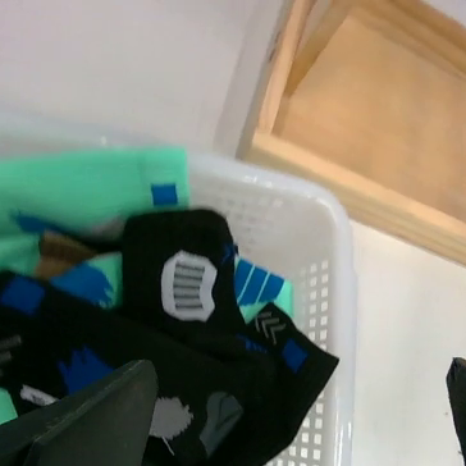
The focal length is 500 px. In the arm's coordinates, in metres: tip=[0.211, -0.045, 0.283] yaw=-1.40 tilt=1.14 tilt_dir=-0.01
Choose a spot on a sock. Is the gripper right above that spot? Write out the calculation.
Sock: at (265, 432)
Where the gripper would land: (201, 398)
Offset right in the image ~ 0.050 m
Offset up in the image ~ -0.019 m
Image right, in the arm's axes = (cos(yaw), sin(yaw)) = (cos(-1.40), sin(-1.40)) = (0.170, -0.985)
Image up, in the arm's axes = (-sin(yaw), cos(yaw)) = (0.985, 0.170)
Move = offset right * image right + offset up * image up = 0.050 * (0.170, -0.985) + (-0.019) * (0.985, 0.170) = (-0.010, -0.052) m
Goal = tip + move = (0.211, -0.045) + (-0.010, -0.052) = (0.201, -0.097) m
Distance to move = sqrt((-0.010)**2 + (-0.052)**2) = 0.053 m
Lined up (within 0.02 m)? 0.053 >= 0.02, so no
